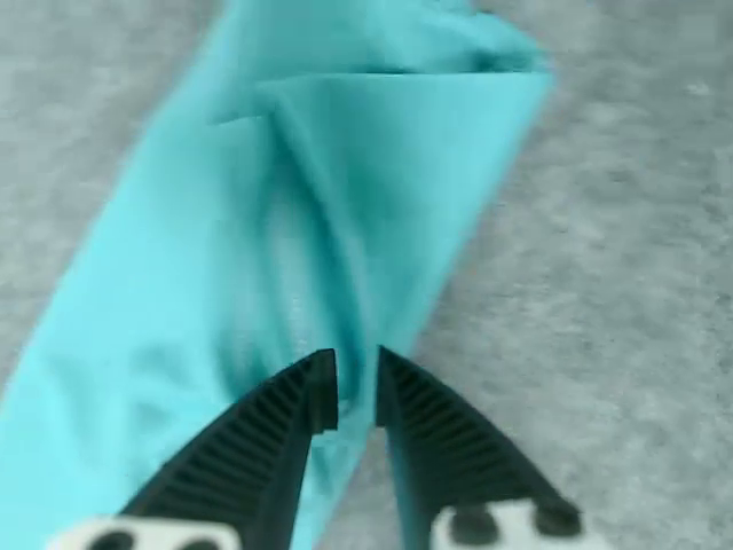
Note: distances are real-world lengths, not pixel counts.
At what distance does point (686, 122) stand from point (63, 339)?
0.25m

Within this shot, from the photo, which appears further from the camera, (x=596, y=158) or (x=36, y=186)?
(x=36, y=186)

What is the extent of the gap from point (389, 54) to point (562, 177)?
0.07 metres

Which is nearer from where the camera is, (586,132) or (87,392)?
(586,132)

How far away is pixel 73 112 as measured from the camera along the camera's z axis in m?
0.20

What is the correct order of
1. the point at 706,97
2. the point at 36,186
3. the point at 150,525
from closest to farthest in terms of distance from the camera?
the point at 150,525, the point at 706,97, the point at 36,186

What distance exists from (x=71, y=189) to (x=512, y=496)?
201 millimetres

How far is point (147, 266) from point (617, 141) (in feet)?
0.59

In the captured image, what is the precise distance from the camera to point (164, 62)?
0.20 meters

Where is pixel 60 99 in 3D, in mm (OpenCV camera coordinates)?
(-120, -69, 204)

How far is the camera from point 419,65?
0.561 feet

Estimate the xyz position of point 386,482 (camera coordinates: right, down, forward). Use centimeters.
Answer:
(0.9, 8.3, 20.8)

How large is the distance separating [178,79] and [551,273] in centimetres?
15.7

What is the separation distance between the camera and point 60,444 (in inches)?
8.73

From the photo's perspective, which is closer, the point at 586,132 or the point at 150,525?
the point at 150,525

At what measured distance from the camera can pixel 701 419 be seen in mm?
189

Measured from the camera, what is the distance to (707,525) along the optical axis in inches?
7.65

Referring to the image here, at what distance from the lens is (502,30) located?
18.0 centimetres

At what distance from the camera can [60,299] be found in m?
0.21

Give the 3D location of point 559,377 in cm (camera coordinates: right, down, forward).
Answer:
(7.3, 3.8, 19.4)

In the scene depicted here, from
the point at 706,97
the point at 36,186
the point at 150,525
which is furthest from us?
the point at 36,186

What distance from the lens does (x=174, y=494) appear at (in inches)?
3.31

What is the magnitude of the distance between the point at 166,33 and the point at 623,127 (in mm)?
170
